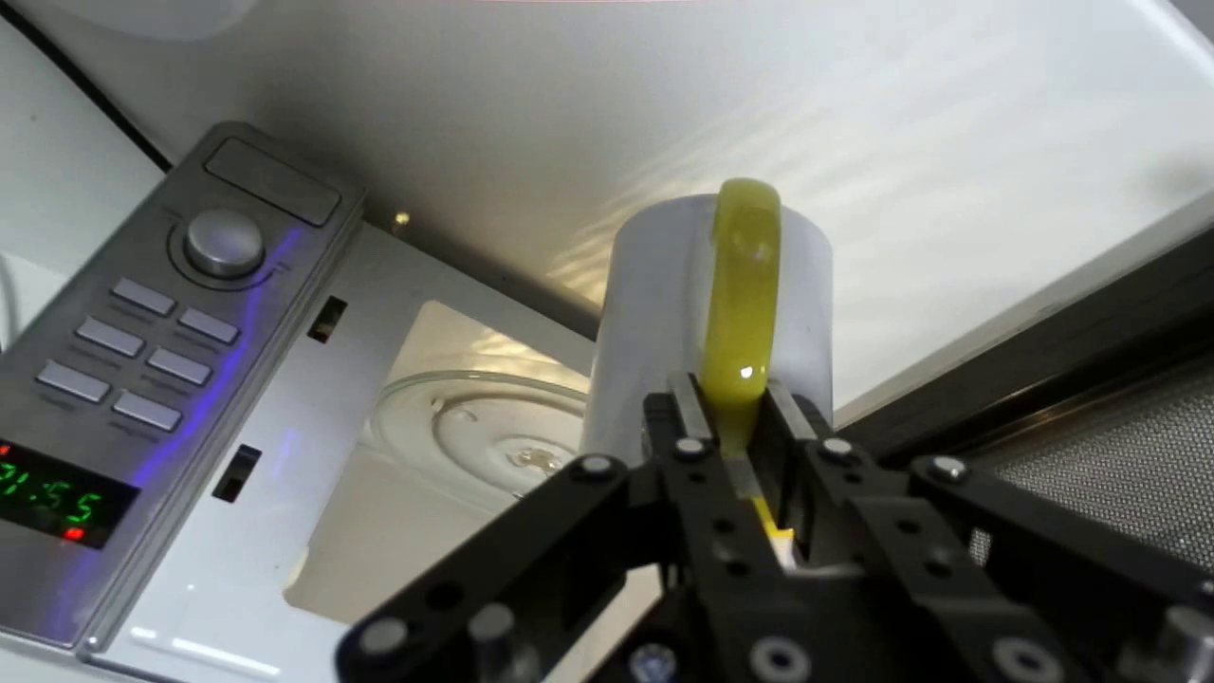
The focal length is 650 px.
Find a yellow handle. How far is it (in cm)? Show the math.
Pixel: (740, 338)
Endpoints: (708, 314), (774, 320)
Size in the image = sqrt((774 - 708)**2 + (320 - 314)**2) = 66 px
Physical size ~ 1.6 cm
Distance from the camera = focal length * physical size / size in the image = 650 * 1.6 / 66 = 15.8 cm
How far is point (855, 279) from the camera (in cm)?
35.2
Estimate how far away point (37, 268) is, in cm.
53.0
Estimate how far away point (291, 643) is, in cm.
27.1
